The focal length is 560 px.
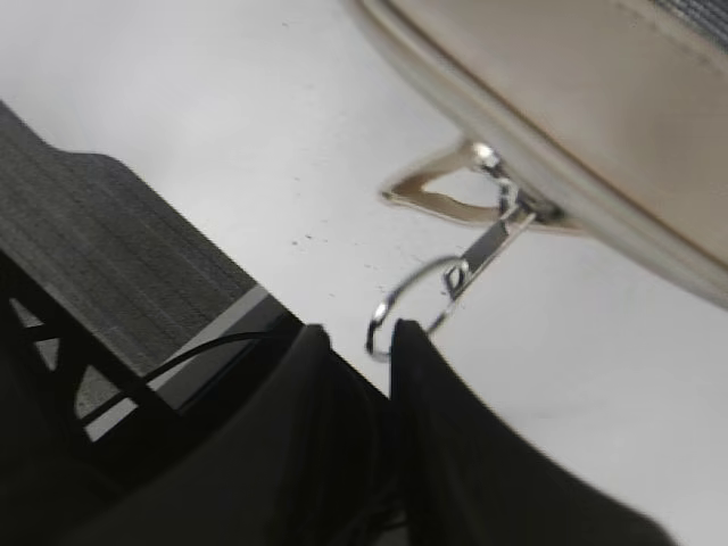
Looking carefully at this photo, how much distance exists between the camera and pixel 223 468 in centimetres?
7.0

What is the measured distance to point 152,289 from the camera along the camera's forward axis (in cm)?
121.2

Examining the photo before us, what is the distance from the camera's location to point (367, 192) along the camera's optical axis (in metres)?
0.269

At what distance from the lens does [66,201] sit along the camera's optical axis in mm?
1276

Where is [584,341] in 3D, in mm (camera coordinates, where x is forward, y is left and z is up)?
(238, -92, -38)

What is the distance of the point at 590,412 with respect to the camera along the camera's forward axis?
0.240 meters

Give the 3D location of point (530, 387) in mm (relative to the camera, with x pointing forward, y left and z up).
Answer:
(249, -73, -60)

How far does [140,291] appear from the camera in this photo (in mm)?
1225

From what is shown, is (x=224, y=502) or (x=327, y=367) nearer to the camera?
(x=224, y=502)

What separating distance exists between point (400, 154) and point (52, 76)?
0.781 ft

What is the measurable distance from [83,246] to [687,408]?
1.302m

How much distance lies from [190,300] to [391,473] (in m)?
0.962

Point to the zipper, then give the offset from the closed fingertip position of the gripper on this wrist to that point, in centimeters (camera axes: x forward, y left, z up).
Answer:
(505, 217), offset (12.3, -6.2, 4.1)

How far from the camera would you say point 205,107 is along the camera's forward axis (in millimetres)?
304

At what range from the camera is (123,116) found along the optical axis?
33.0 centimetres

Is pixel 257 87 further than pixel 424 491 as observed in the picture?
Yes

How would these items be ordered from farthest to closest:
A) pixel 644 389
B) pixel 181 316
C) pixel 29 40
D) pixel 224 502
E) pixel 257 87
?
pixel 181 316 → pixel 29 40 → pixel 257 87 → pixel 644 389 → pixel 224 502

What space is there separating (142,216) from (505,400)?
1.097 metres
